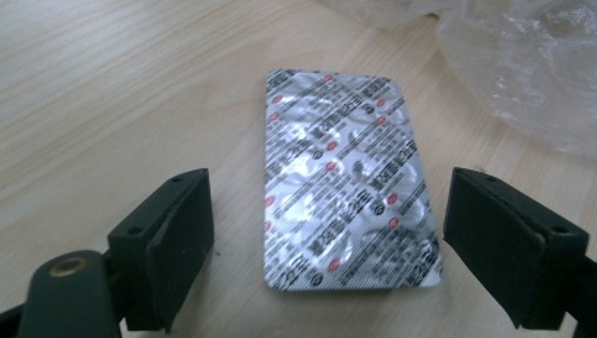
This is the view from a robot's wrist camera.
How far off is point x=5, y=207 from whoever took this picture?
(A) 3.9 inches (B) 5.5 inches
(A) 3.9 inches
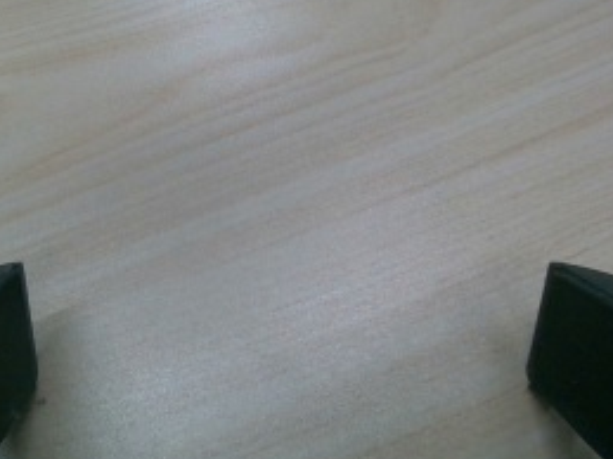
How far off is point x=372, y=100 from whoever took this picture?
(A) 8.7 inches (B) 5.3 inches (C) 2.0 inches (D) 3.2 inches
(B) 5.3 inches
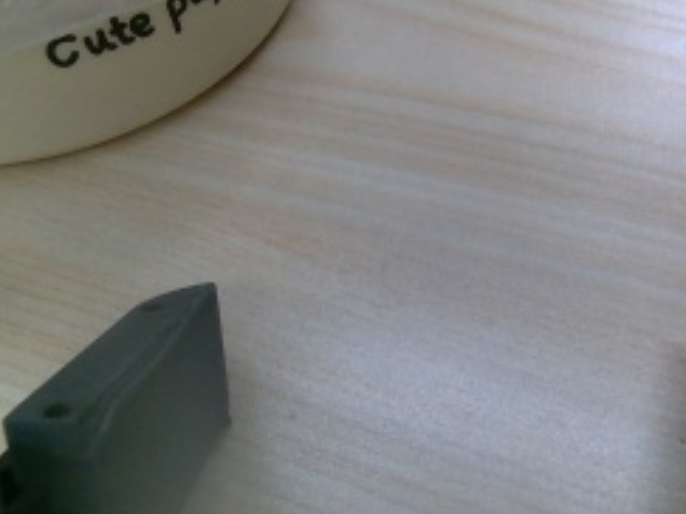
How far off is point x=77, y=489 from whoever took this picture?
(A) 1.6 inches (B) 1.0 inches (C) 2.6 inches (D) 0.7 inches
(C) 2.6 inches
